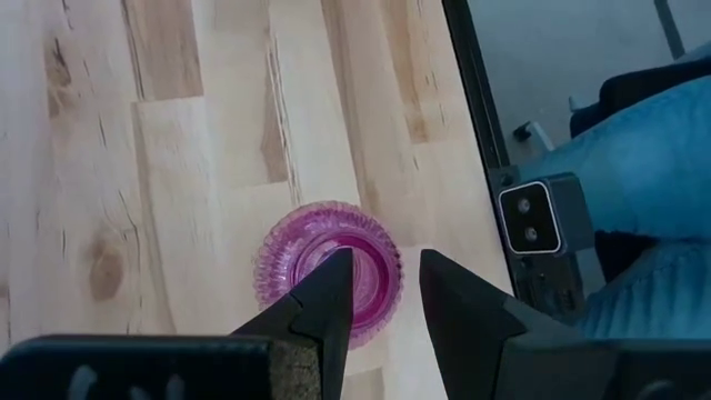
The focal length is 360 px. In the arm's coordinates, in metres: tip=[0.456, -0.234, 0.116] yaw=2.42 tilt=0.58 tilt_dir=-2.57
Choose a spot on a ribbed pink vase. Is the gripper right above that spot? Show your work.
Ribbed pink vase: at (324, 227)
Spot straight below the gripper: (371, 268)
Offset right in the image ≈ -0.017 m
Offset up in the image ≈ 0.017 m
Image right, in the arm's axes = (cos(yaw), sin(yaw)) = (cos(2.42), sin(2.42)) = (-0.751, 0.661)
Image up, in the arm's axes = (-sin(yaw), cos(yaw)) = (-0.661, -0.751)
Move = offset right × image right + offset up × image up = -0.017 × (-0.751, 0.661) + 0.017 × (-0.661, -0.751) = (0.002, -0.024) m
Goal = tip + move = (0.456, -0.234) + (0.002, -0.024) = (0.458, -0.258) m
Distance to move = √(0.002² + (-0.024)²) = 0.024 m
Lined up (within 0.02 m)? 0.024 ≥ 0.02, so no
